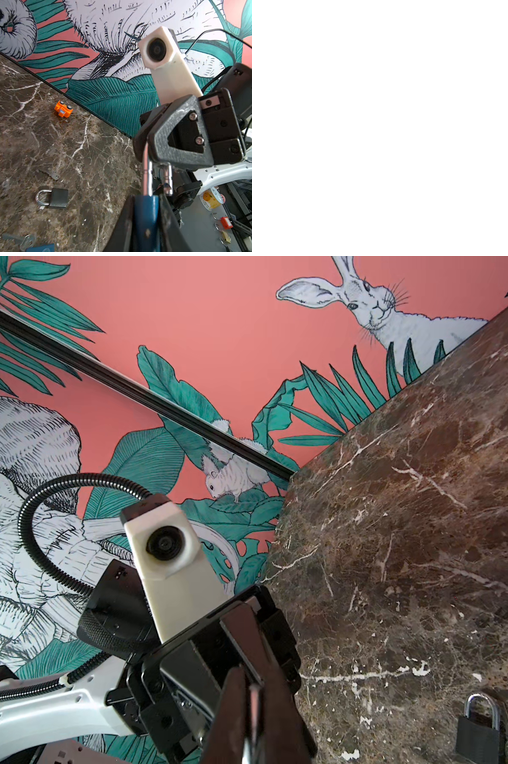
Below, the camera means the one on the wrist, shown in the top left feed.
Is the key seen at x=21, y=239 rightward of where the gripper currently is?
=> No.
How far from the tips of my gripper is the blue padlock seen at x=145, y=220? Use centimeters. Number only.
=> 2.8
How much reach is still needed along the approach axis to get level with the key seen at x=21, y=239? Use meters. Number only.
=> 0.051
